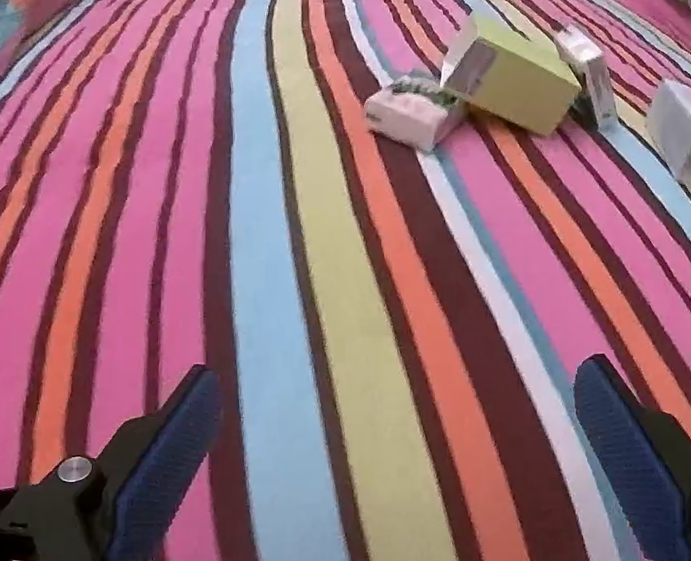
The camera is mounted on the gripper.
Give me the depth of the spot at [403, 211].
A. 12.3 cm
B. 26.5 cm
B. 26.5 cm
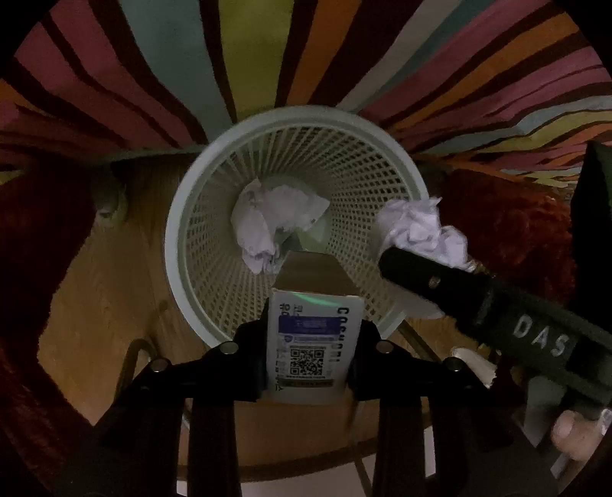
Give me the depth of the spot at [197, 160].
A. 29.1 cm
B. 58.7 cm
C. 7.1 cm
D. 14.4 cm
D. 14.4 cm
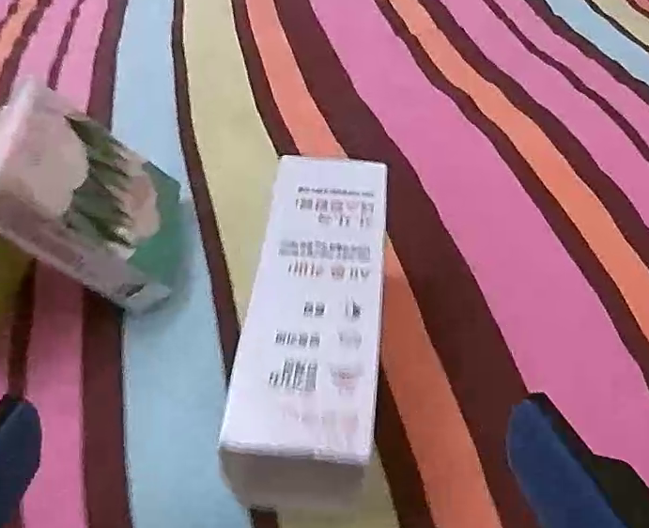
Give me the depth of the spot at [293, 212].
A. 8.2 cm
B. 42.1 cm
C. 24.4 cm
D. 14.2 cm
D. 14.2 cm
